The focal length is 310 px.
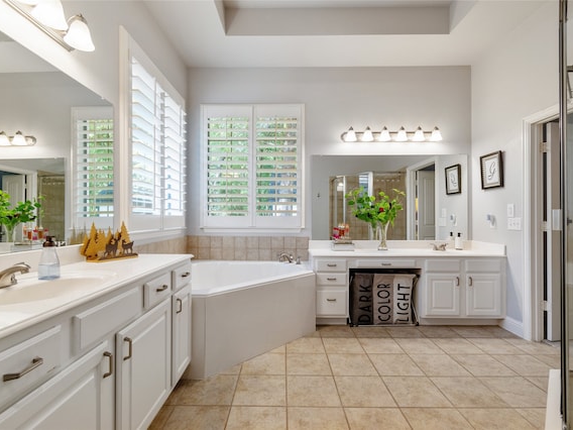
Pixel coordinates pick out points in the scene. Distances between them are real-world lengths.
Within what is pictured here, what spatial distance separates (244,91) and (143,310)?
2937 millimetres

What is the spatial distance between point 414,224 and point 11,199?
362 centimetres

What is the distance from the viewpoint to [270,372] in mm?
2264

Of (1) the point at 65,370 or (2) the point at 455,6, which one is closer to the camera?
(1) the point at 65,370

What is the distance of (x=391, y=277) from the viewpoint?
10.7 ft

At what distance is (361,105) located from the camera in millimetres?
3698

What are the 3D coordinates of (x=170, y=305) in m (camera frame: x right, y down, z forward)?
(-0.67, 0.52, 1.78)

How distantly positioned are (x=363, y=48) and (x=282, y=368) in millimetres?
3145

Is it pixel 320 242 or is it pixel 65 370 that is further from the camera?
pixel 320 242

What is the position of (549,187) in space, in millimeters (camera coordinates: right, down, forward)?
(2341, -248, 2814)

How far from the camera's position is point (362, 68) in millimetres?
3673

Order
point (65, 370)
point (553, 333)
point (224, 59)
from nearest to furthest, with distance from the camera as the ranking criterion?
point (65, 370) → point (553, 333) → point (224, 59)

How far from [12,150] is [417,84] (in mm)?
3830

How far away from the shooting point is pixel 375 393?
6.69ft

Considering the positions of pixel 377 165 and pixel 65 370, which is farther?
pixel 377 165

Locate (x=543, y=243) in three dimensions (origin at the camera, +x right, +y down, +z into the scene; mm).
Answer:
(2322, 260, 2857)

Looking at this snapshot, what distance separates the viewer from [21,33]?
4.46ft

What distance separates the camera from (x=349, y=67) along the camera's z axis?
366cm

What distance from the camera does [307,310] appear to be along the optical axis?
3.01m

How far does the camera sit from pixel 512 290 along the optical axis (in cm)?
310

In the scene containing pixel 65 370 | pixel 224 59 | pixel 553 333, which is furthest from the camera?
pixel 224 59

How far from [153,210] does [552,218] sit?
3.53 m

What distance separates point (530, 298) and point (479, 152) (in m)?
1.61
